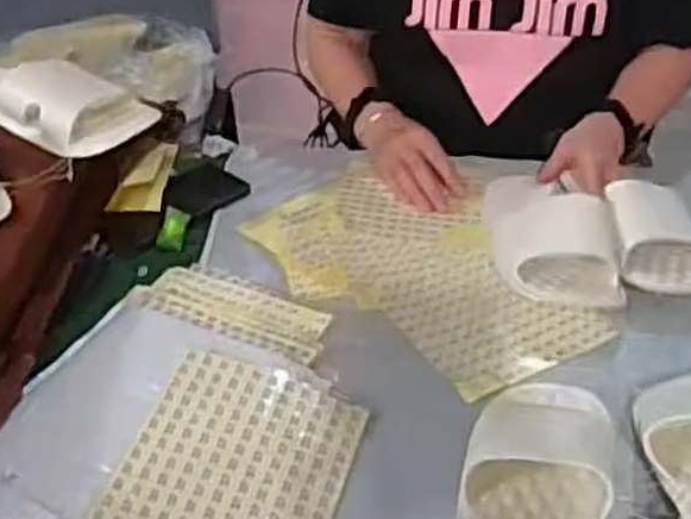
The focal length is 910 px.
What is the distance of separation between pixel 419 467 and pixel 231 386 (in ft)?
0.512

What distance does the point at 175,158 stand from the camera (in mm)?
1038

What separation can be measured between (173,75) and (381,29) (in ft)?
1.482

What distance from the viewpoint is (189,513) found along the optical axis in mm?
635

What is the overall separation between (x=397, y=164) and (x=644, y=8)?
0.411 metres

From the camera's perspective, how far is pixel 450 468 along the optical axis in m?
0.682

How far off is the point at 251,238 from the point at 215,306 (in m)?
0.119

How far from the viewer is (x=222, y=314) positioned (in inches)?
31.86

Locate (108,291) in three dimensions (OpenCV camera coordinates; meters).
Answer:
(-0.236, 0.030, 0.899)

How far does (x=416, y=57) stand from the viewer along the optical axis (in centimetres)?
119.7

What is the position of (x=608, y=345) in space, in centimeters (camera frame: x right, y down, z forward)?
(22.3, 7.2, 80.2)

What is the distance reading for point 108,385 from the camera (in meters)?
0.738

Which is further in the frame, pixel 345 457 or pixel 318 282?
pixel 318 282

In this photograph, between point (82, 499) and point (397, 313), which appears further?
point (397, 313)

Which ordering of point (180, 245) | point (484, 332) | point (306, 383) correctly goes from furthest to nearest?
point (180, 245)
point (484, 332)
point (306, 383)

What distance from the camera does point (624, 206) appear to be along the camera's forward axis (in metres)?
0.869

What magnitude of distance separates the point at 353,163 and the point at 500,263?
254mm

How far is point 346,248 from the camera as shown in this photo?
906 millimetres

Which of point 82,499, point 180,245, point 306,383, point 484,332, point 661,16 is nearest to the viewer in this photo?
point 82,499

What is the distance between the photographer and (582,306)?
2.749 feet

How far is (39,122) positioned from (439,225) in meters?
0.409

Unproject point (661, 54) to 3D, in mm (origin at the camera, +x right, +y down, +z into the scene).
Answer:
(366, -240, 1075)

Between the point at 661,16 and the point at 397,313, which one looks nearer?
the point at 397,313
